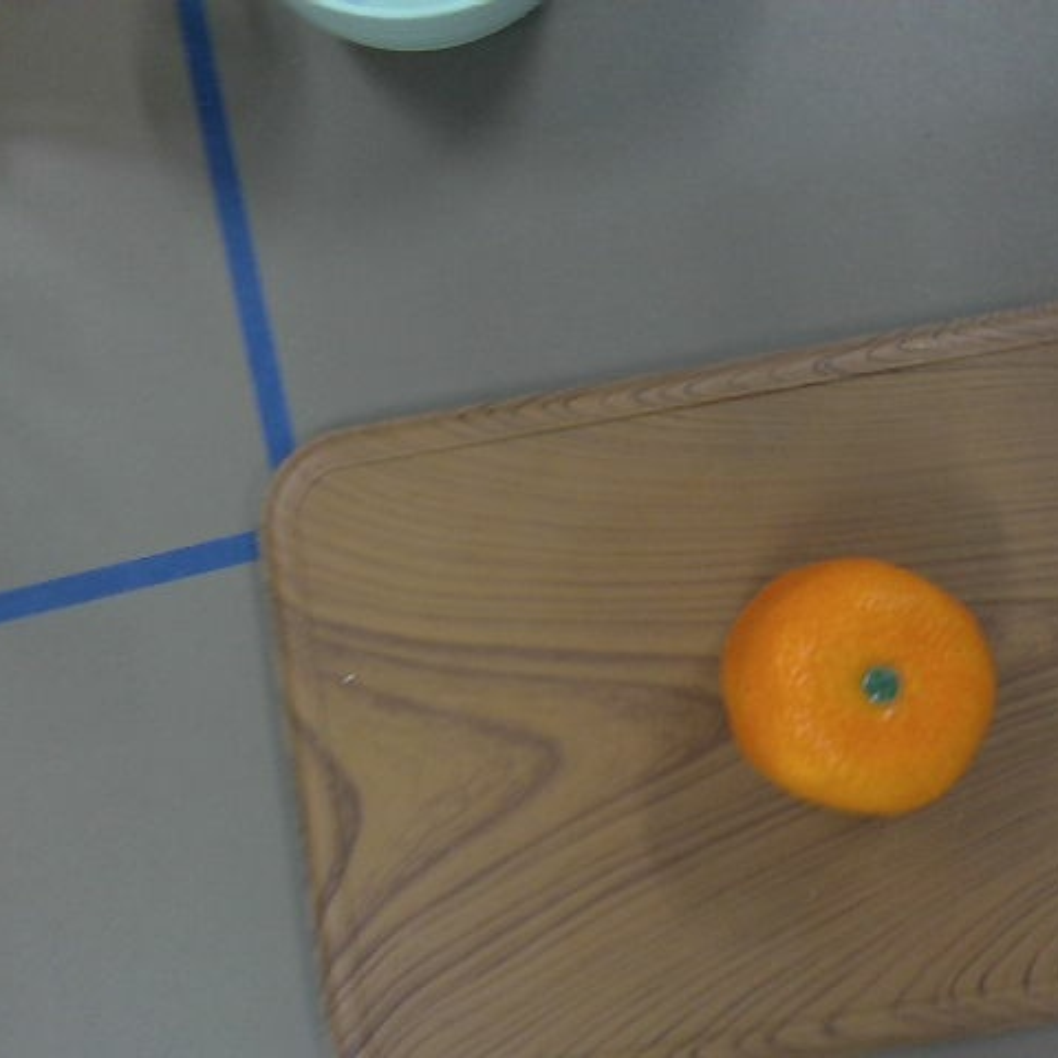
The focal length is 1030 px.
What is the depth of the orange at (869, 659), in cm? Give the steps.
Physical size: about 6.6 cm
Endpoints: (800, 797), (912, 574)
Size in pixels = sqrt((912 - 800)^2 + (797 - 574)^2) = 250 px
Depth = focal length * physical size / size in pixels = 1030 * 6.6 / 250 = 27.2 cm
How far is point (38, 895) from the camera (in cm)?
33.7
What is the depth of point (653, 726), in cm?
31.9
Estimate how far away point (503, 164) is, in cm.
35.5
